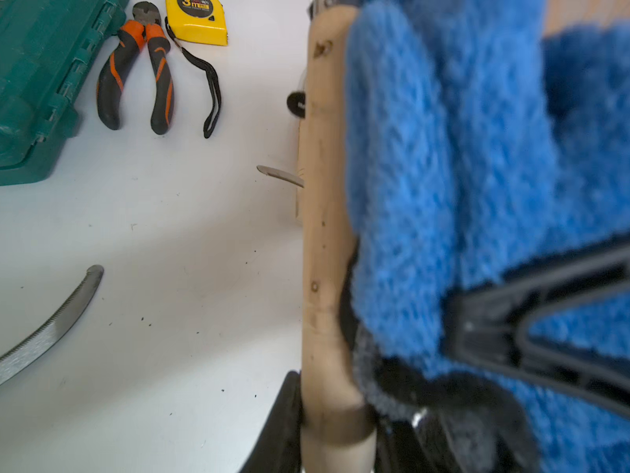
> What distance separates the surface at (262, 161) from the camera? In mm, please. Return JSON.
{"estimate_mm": 280}
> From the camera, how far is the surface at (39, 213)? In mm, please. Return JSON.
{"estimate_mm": 222}
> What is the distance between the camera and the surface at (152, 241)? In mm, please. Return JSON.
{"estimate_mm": 233}
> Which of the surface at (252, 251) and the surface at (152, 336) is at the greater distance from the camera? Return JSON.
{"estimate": "surface at (252, 251)"}
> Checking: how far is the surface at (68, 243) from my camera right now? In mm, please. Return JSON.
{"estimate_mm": 219}
